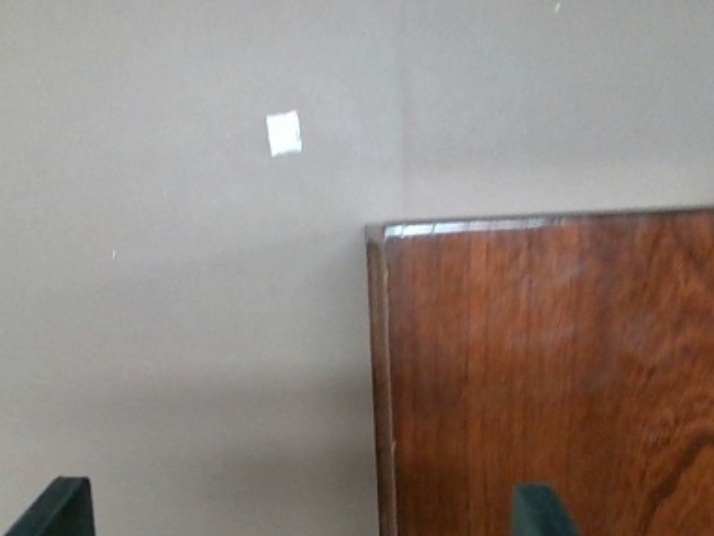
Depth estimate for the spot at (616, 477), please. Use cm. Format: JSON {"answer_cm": 37.3}
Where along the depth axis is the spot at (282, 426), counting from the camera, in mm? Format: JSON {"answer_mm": 574}
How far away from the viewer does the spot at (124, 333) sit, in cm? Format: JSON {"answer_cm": 56.4}
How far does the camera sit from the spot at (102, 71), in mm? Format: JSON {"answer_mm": 553}
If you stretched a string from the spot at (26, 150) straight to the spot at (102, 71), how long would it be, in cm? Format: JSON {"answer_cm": 8.8}
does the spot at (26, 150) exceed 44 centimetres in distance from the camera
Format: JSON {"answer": true}
